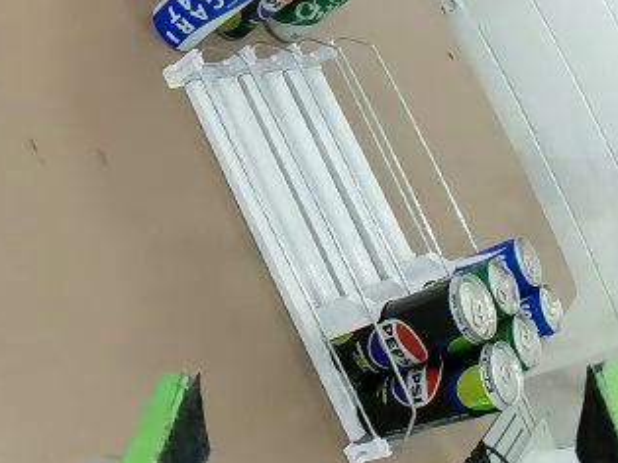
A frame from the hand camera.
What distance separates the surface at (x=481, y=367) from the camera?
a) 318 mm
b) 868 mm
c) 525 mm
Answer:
c
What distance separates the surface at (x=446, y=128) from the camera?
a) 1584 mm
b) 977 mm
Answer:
b
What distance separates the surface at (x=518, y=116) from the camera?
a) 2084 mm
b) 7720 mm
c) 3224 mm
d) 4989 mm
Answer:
a
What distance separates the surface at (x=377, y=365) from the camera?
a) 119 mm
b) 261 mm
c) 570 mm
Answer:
c
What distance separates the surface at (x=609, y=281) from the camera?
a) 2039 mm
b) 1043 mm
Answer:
a
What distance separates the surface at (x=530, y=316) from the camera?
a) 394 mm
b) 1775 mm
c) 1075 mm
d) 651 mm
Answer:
d
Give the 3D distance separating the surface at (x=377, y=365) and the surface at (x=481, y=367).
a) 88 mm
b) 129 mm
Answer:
a
